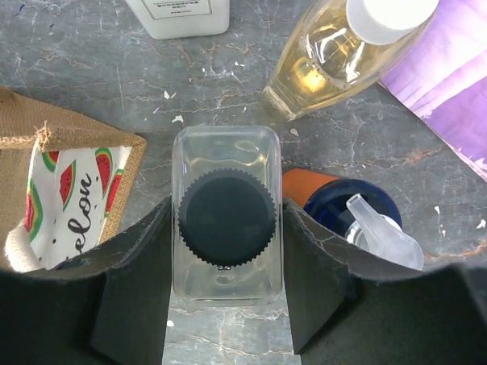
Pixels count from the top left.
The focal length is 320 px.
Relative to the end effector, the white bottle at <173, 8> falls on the left.
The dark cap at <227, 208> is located 3.0 centimetres from the end effector's fingertips.
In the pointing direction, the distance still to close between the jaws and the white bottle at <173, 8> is 15.8 centimetres.
